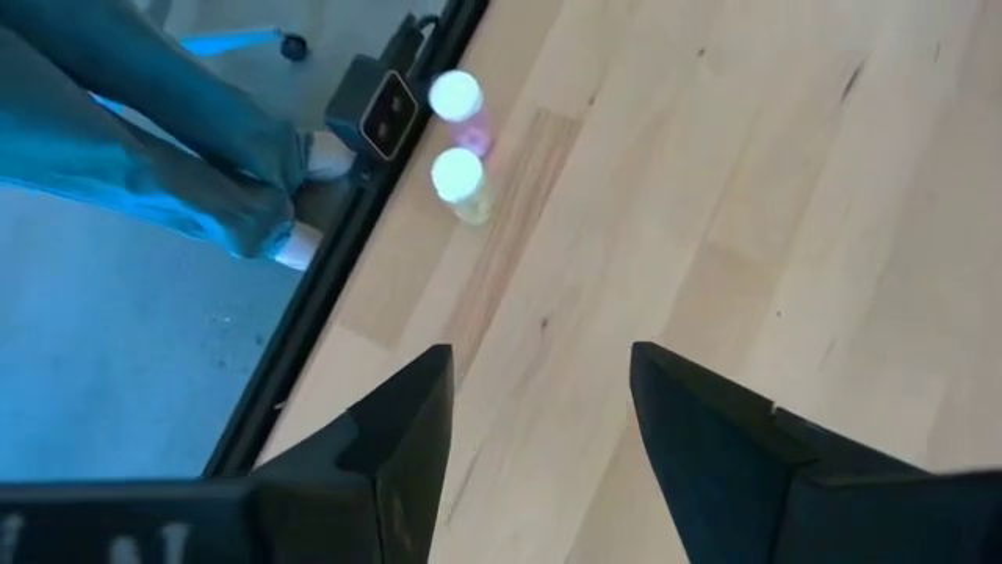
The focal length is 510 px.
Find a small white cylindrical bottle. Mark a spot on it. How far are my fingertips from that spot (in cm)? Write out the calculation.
Where the fingertips would meet: at (549, 363), depth ~ 10.9 cm
Small white cylindrical bottle: at (457, 169), depth ~ 26.2 cm
Ahead = object depth - fingertip depth = 26.2 - 10.9 = 15.3 cm
Right of the fingertips ~ -3.2 cm
Down from the fingertips ~ -7.4 cm
Total distance = sqrt(ahead**2 + right**2 + down**2) = sqrt(15.3**2 + (-3.2)**2 + (-7.4)**2) = 17.3 cm
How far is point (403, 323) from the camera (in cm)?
31.5
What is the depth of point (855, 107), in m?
0.30
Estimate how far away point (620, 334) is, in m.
0.29
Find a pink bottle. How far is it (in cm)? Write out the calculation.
Position in the image: (457, 94)
Edges: (448, 123), (483, 103)
Apparent size = sqrt((483 - 448)**2 + (123 - 103)**2) = 40 px
Actual size ~ 2.2 cm
Distance = focal length * actual size / apparent size = 510 * 2.2 / 40 = 28.1 cm
